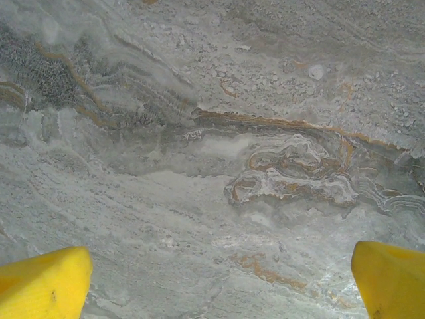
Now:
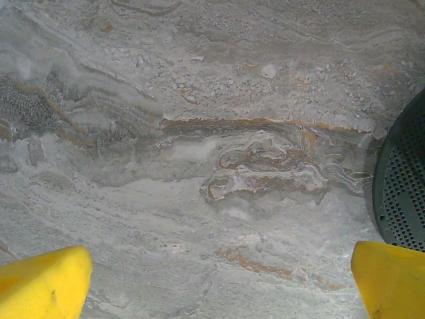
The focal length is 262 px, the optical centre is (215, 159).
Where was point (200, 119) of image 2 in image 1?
[236, 113]
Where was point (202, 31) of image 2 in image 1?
[253, 18]
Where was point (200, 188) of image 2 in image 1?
[225, 187]
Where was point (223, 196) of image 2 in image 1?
[248, 199]
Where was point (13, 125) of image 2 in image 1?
[29, 94]
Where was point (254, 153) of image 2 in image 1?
[287, 157]
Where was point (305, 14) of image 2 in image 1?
[364, 16]
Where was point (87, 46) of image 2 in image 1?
[125, 16]
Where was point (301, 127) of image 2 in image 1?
[340, 136]
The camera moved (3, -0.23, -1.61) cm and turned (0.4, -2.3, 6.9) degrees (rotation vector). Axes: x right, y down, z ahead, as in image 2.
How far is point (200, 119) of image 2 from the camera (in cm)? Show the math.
In image 1: (236, 113)
Lens distortion: small
Corrected for the turn = (236, 113) rotated by (-0.4, 2.3, -6.9) degrees = (241, 112)
Shift in x = 241 - 200 = 41 px
Pixels from centre = 241 - 215 = 26 px
Depth = (focal length * move right - pixels from centre * move ahead) / shift = (262 * 3 - 26 * (-1.61)) / 41 = (786 - (-41.86)) / 41 = 827.86 / 41 = 20.2 cm
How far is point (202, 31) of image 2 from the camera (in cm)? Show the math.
In image 1: (253, 18)
Lens distortion: small
Corrected for the turn = (253, 18) rotated by (-0.4, 2.3, -6.9) degrees = (246, 15)
Shift in x = 246 - 202 = 44 px
Pixels from centre = 246 - 215 = 31 px
Depth = (focal length * move right - pixels from centre * move ahead) / shift = (262 * 3 - 31 * (-1.61)) / 44 = (786 - (-49.91)) / 44 = 835.91 / 44 = 19.0 cm
